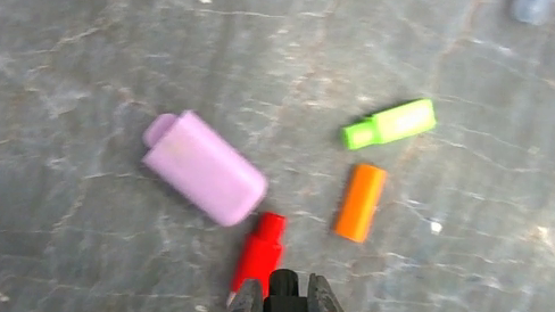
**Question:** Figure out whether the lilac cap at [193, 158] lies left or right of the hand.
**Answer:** Left

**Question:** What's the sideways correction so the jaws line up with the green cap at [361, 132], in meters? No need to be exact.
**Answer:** Right by 0.03 meters

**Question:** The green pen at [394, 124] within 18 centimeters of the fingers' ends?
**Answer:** Yes

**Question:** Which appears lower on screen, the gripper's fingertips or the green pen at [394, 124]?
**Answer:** The gripper's fingertips

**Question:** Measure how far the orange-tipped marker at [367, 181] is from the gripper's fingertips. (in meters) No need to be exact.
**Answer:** Roughly 0.07 meters

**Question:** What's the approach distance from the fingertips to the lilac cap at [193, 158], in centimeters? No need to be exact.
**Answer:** Roughly 4 centimeters

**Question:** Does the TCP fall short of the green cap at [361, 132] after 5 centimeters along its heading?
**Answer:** Yes

